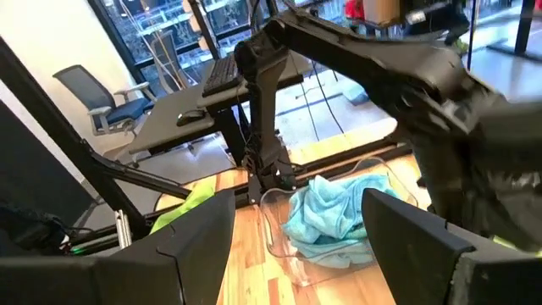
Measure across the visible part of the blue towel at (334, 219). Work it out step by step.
Physical span: about 16.9 cm
Opposite edges: (316, 262), (352, 178)
Span in pixels = sqrt((352 - 316)^2 + (262 - 178)^2) = 91 px
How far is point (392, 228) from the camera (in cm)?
8.3
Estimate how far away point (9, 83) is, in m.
0.489
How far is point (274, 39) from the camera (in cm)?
37.3
